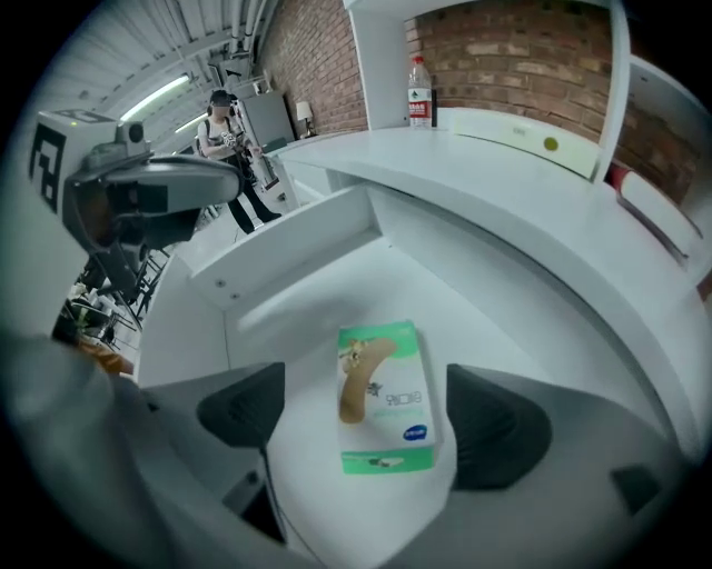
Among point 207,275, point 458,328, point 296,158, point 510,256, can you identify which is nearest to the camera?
point 510,256

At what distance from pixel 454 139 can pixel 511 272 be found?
11.14 inches

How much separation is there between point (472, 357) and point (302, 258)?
0.839 feet

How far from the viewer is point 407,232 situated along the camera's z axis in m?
0.211

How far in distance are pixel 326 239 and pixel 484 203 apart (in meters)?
0.222

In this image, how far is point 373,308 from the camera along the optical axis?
0.624 feet

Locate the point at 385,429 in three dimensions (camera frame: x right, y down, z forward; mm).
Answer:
(18, 107, 98)

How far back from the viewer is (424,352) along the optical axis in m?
0.148

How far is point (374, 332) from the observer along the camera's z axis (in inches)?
5.92

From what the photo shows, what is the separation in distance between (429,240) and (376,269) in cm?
8.0

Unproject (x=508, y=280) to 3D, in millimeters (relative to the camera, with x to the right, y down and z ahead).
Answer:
(125, -2, 113)

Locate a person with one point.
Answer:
(221, 133)

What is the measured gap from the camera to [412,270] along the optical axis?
0.216m

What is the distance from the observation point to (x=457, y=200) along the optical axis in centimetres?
8.6

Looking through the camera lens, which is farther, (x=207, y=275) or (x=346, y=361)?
(x=207, y=275)

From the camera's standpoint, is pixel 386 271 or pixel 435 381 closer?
pixel 435 381

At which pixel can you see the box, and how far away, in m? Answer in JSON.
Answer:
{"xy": [383, 395], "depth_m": 0.115}

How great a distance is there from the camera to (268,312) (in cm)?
21.0

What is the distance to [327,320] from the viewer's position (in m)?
0.190
